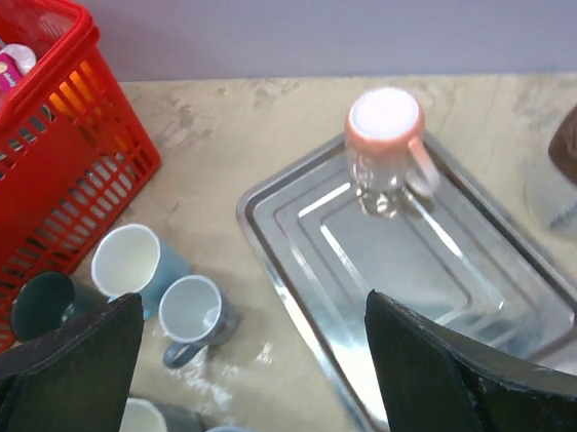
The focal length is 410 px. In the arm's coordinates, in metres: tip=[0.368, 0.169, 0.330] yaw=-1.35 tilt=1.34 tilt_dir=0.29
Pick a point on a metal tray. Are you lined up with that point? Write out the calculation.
Metal tray: at (450, 257)
Where the gripper would land if lowered vertically: (343, 394)
Gap right in the image ≈ 0.129 m
Gap up in the image ≈ 0.139 m
Image right, in the arm's axes = (cos(yaw), sin(yaw)) = (cos(-1.35), sin(-1.35)) = (0.219, -0.976)
Image up, in the arm's axes = (-sin(yaw), cos(yaw)) = (0.976, 0.219)
Move = gap right × image right + gap up × image up = 0.129 × (0.219, -0.976) + 0.139 × (0.976, 0.219) = (0.164, -0.095) m
New position = tip + move = (0.368, 0.169) + (0.164, -0.095) = (0.532, 0.074) m
Distance to move = √(0.164² + (-0.095)²) = 0.190 m
Lined up (within 0.02 m)? 0.190 ≥ 0.02, so no
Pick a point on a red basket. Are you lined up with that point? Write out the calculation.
Red basket: at (67, 154)
Where the gripper would land if lowered vertically: (343, 394)
Gap right in the image ≈ -0.270 m
Gap up in the image ≈ 0.250 m
Image right, in the arm's axes = (cos(yaw), sin(yaw)) = (cos(-1.35), sin(-1.35)) = (0.219, -0.976)
Image up, in the arm's axes = (-sin(yaw), cos(yaw)) = (0.976, 0.219)
Move = gap right × image right + gap up × image up = -0.270 × (0.219, -0.976) + 0.250 × (0.976, 0.219) = (0.185, 0.318) m
New position = tip + move = (0.368, 0.169) + (0.185, 0.318) = (0.553, 0.487) m
Distance to move = √(0.185² + 0.318²) = 0.368 m
Lined up (within 0.02 m)? 0.368 ≥ 0.02, so no
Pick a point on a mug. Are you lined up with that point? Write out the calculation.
Mug: at (199, 317)
Where the gripper would land if lowered vertically: (343, 394)
Gap right in the image ≈ -0.154 m
Gap up in the image ≈ 0.087 m
Image right, in the arm's axes = (cos(yaw), sin(yaw)) = (cos(-1.35), sin(-1.35)) = (0.219, -0.976)
Image up, in the arm's axes = (-sin(yaw), cos(yaw)) = (0.976, 0.219)
Move = gap right × image right + gap up × image up = -0.154 × (0.219, -0.976) + 0.087 × (0.976, 0.219) = (0.051, 0.169) m
New position = tip + move = (0.368, 0.169) + (0.051, 0.169) = (0.419, 0.338) m
Distance to move = √(0.051² + 0.169²) = 0.177 m
Lined up (within 0.02 m)? 0.177 ≥ 0.02, so no
